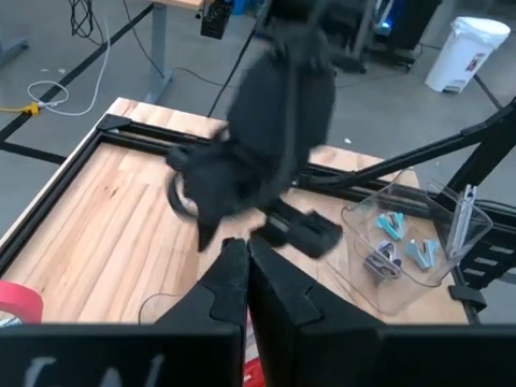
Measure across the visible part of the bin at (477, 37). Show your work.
Real size ≈ 37.9 cm
Edge pixels: (448, 39), (480, 66)
Size in the image = √((480 - 448)² + (66 - 39)²) = 42 px
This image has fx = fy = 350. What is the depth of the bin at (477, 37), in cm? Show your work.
Depth = focal length · real size / size in the image = 350 · 37.9 / 42 = 315.8 cm
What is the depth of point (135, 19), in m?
3.394
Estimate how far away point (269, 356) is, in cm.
7.9
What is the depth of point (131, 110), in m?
0.847
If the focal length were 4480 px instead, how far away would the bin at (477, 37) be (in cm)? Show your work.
Depth = focal length · real size / size in the image = 4480 · 37.9 / 42 = 4042.7 cm
